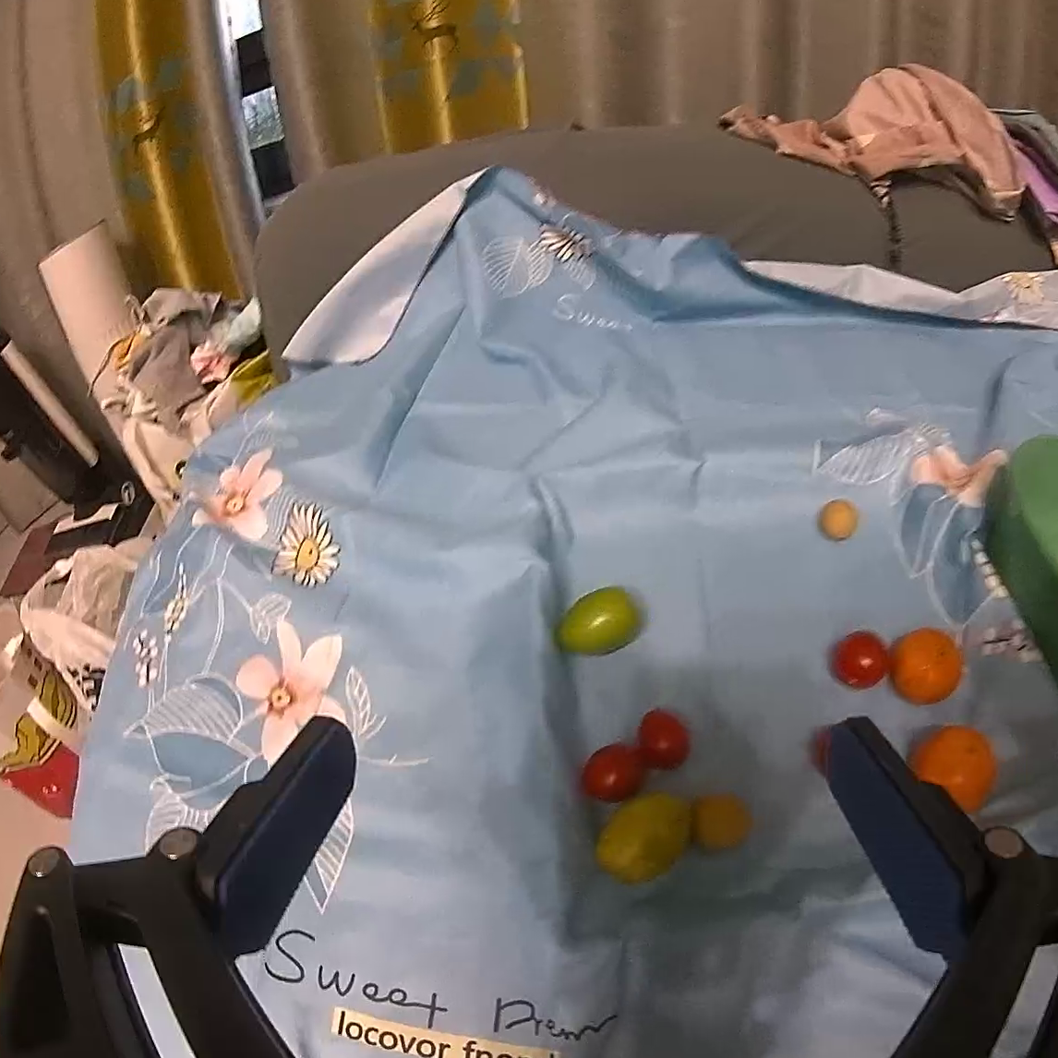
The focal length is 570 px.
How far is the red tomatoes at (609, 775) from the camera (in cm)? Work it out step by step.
Real span: about 3.0 cm
Edges: (582, 789), (640, 760)
Apparent span = sqrt((640 - 582)^2 + (789 - 760)^2) = 65 px
Depth = focal length * real span / apparent span = 570 * 3.0 / 65 = 26.3 cm
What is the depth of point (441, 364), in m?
0.507
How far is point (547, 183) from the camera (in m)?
0.498
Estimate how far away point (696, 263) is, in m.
0.525
